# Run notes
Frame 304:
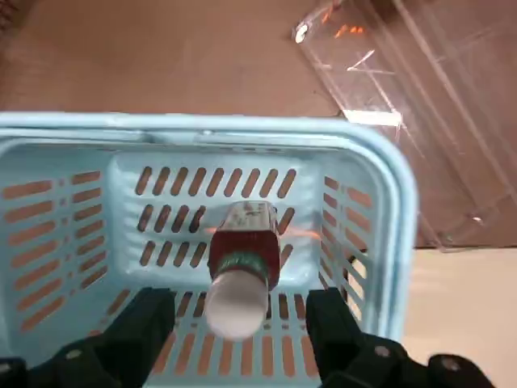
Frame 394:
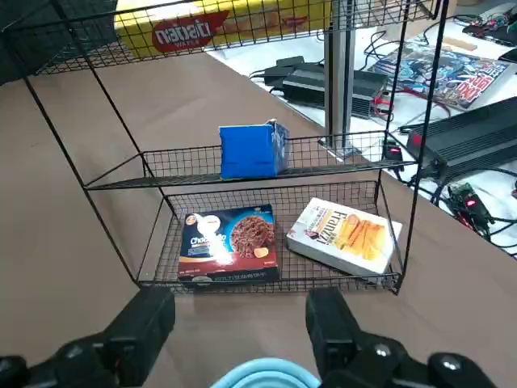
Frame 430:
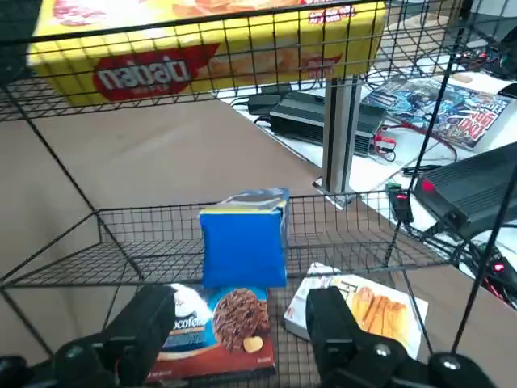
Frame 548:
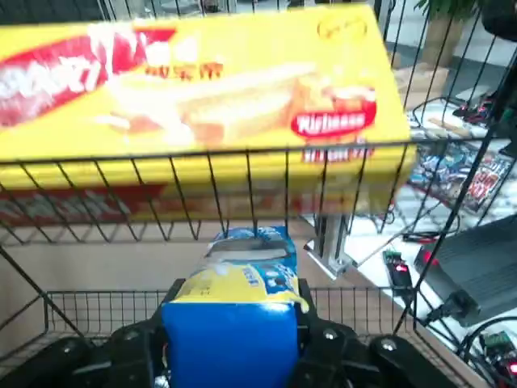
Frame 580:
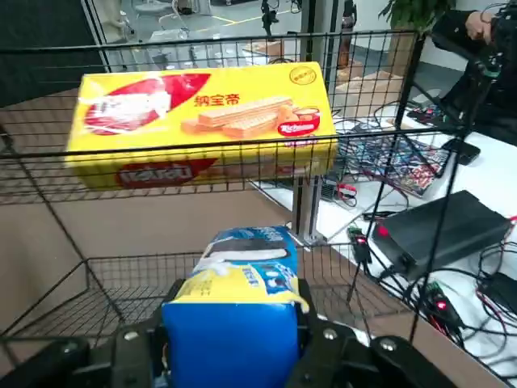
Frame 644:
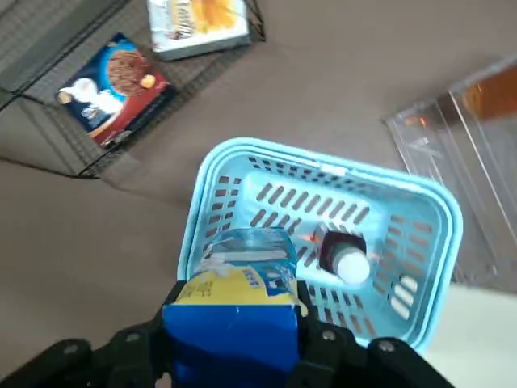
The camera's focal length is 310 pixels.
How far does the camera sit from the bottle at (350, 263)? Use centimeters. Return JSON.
{"answer_cm": 35.1}

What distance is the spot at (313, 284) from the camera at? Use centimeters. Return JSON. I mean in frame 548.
{"answer_cm": 51.5}

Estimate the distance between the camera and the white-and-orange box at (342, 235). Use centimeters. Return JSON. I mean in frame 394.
{"answer_cm": 49.5}

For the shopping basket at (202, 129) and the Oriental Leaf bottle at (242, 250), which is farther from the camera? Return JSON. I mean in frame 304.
{"answer": "Oriental Leaf bottle"}

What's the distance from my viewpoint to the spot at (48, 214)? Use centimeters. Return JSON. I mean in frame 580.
{"answer_cm": 74.8}

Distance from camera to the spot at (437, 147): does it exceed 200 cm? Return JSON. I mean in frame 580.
{"answer": false}

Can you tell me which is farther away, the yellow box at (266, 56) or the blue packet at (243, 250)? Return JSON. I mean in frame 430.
{"answer": "blue packet"}

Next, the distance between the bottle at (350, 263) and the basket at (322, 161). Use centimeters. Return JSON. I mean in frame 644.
{"answer_cm": 12.2}

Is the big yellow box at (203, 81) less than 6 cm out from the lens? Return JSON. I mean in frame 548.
{"answer": false}

